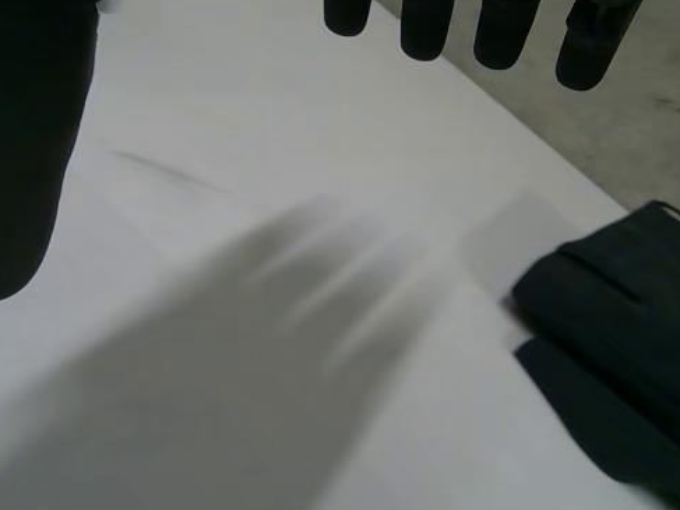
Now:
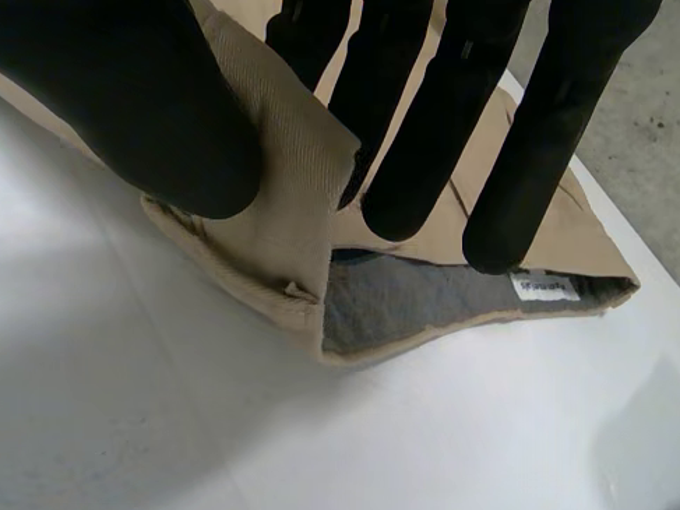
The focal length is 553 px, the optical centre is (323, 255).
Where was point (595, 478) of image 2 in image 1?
[463, 261]
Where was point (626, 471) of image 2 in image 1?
[491, 257]
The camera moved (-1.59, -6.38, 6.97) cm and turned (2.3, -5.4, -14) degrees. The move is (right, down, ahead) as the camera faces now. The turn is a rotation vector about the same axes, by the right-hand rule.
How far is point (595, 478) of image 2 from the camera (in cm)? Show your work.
Same point in image 1: (463, 261)
Lens distortion: small
Corrected for the turn = (463, 261) rotated by (-2.3, 5.4, 14) degrees = (511, 325)
Shift in y = 325 − 478 = -153 px
Pixels from centre = 325 − 255 = 70 px
Depth = (focal length × move down − pixels from centre × move ahead) / shift = (553 × (-6.38) − 70 × 6.97) / (-153) = (-3528.14 − 487.9) / (-153) = -4016.04 / (-153) = 26.2 cm
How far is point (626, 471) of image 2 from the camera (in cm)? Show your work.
Same point in image 1: (491, 257)
Lens distortion: small
Corrected for the turn = (491, 257) rotated by (-2.3, 5.4, 14) degrees = (541, 328)
Shift in y = 328 − 471 = -143 px
Pixels from centre = 328 − 255 = 73 px
Depth = (focal length × move down − pixels from centre × move ahead) / shift = (553 × (-6.38) − 73 × 6.97) / (-143) = (-3528.14 − 508.81) / (-143) = -4036.95 / (-143) = 28.2 cm
